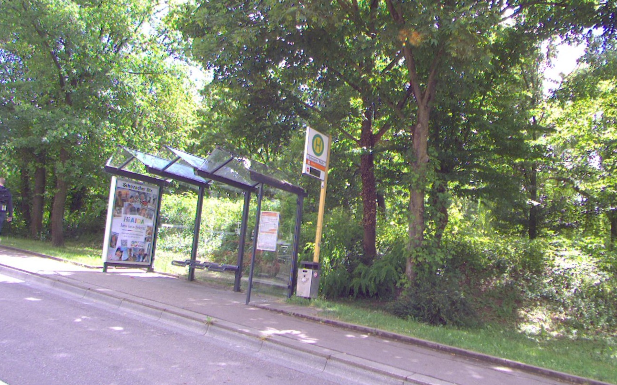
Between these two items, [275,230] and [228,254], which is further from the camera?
[228,254]

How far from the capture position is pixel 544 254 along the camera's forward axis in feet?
42.7

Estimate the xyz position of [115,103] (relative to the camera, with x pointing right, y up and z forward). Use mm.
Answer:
(-6164, 2718, 15903)

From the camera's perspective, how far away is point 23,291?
8.20 meters

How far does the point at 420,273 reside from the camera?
9.51m

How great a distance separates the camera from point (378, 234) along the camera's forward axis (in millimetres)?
16600

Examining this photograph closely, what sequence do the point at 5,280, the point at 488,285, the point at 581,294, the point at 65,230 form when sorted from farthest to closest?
1. the point at 65,230
2. the point at 488,285
3. the point at 581,294
4. the point at 5,280

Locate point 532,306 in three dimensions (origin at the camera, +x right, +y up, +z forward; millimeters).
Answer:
(5395, -2628, 10850)

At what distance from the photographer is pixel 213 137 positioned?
3280 centimetres

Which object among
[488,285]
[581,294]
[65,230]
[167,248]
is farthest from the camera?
[65,230]

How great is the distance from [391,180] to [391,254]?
210cm

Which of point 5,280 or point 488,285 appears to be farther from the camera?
point 488,285

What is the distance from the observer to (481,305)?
11.1 meters

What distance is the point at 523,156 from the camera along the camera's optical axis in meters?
11.3

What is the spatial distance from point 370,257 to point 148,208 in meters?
6.17

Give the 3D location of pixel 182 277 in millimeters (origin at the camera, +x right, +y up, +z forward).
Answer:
(-3523, -2331, 13372)

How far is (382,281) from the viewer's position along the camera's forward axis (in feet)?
36.9

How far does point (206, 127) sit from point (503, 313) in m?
32.6

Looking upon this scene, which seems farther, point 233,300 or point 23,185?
point 23,185

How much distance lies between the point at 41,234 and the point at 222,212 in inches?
291

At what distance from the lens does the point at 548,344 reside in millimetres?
8726

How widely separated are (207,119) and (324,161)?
83.3 ft

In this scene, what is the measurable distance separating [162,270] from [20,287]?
19.3 ft
